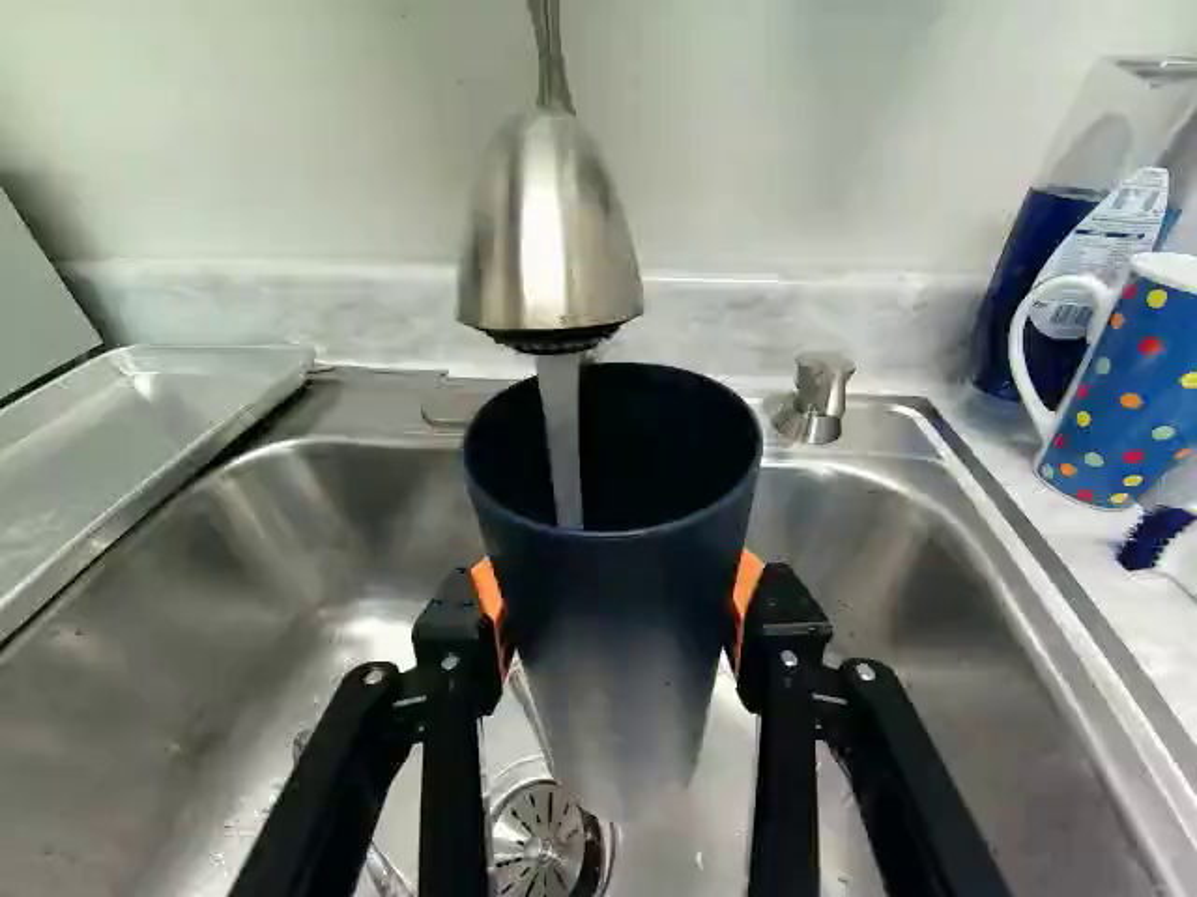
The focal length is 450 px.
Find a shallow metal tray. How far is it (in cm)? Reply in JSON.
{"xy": [141, 449], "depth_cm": 35.3}
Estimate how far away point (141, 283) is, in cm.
42.5
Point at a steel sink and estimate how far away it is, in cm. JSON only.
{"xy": [356, 544], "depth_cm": 40.7}
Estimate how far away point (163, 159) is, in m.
0.375
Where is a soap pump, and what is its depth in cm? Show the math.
Location: (818, 398)
Edges: (798, 439), (818, 351)
Size in pixels = √((818 − 798)² + (439 − 351)²) = 90 px
Physical size ≈ 6.7 cm
Distance = focal length × physical size / size in pixels = 450 × 6.7 / 90 = 33.5 cm
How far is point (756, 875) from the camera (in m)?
0.078
